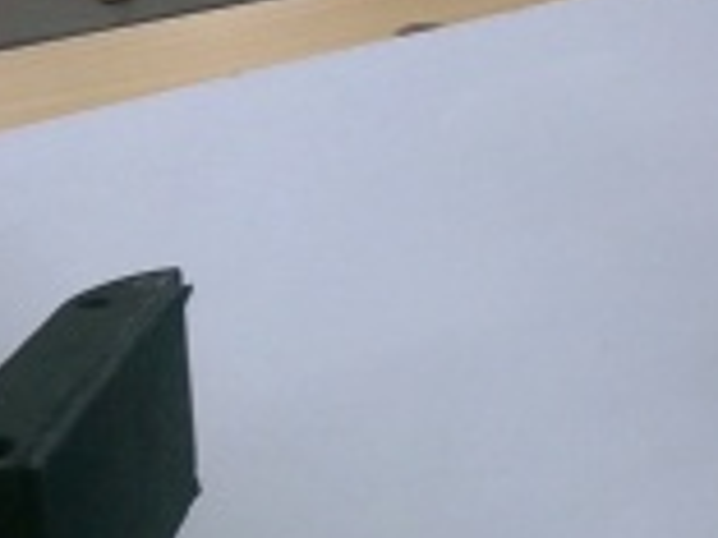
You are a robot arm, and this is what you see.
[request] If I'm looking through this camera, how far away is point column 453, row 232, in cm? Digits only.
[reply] 44.5
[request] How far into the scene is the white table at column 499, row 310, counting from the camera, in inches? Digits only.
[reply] 16.1
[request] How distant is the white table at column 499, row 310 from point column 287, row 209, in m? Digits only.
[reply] 0.104
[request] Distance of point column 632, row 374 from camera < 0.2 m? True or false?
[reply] False
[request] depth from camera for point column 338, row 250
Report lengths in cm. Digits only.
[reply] 42.6
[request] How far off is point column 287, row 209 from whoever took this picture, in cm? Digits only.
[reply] 44.3
